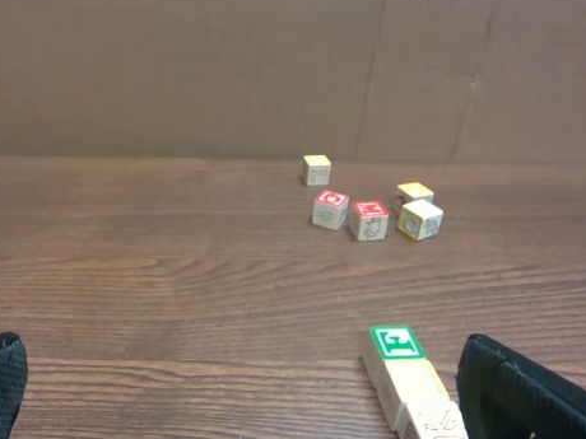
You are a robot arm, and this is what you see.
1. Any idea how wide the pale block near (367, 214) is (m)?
0.038m, roughly.
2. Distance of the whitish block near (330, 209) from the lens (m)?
Somewhere near 0.445m.
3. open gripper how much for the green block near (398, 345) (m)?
I'd say 0.029m.
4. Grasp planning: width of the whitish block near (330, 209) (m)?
Somewhere near 0.035m.
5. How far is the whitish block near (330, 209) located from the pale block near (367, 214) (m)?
Looks like 0.040m.
